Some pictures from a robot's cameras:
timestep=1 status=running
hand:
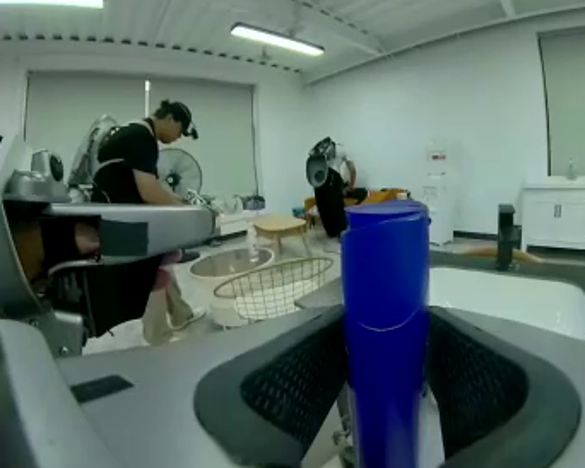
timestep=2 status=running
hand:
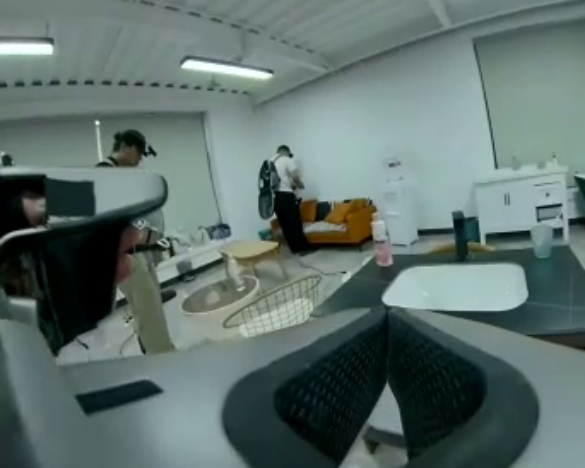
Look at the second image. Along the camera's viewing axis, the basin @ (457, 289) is 0.72 m out.
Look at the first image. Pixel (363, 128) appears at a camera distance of 3.74 m.
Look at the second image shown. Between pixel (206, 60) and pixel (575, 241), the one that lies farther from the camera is pixel (206, 60).
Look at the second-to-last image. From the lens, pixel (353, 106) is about 3.80 m away.
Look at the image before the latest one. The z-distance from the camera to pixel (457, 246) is 2.64 m.
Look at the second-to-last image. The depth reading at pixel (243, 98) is 4.23 m.
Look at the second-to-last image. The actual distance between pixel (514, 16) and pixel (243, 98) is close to 4.19 m.
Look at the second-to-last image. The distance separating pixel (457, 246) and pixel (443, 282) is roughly 2.52 m.
